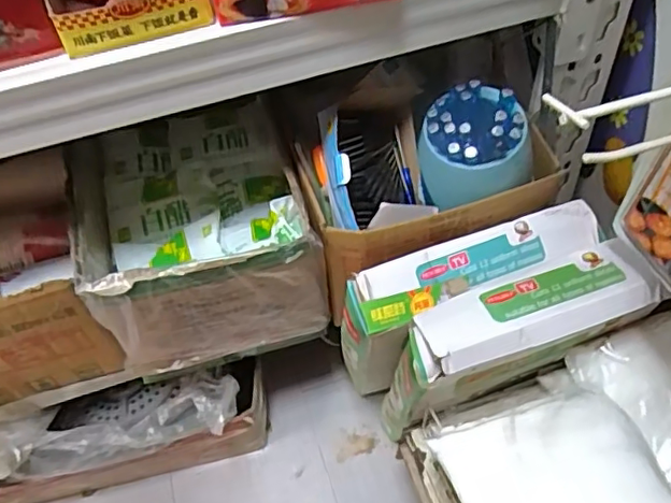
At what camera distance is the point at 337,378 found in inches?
34.97

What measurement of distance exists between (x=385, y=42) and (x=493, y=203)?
0.634ft

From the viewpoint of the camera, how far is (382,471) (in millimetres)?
799

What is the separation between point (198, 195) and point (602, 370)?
1.574 ft

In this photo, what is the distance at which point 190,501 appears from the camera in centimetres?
79.6

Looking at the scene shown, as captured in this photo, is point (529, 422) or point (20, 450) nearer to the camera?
point (529, 422)

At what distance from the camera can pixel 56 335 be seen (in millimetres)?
627

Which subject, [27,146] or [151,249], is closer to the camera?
[27,146]

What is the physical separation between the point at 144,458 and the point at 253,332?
22.8 centimetres

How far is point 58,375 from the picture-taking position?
2.236 ft

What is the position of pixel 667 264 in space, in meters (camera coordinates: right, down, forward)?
(0.267, 0.011, 0.494)

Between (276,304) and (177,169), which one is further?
(177,169)

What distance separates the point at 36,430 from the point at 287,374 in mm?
339

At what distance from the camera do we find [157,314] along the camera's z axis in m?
0.604

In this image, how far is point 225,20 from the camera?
48.2 centimetres

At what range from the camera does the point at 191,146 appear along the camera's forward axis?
0.780m

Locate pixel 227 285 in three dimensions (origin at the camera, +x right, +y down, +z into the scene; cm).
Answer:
(-10.6, 3.3, 60.3)

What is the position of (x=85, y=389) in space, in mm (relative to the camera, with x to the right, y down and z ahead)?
(-306, 169, 750)

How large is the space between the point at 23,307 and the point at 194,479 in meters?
0.363

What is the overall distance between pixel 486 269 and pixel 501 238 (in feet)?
0.115

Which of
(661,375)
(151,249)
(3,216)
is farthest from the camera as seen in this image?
(3,216)

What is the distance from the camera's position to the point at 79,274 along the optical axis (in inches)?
23.28

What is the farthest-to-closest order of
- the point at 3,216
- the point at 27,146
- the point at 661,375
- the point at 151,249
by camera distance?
1. the point at 3,216
2. the point at 151,249
3. the point at 661,375
4. the point at 27,146
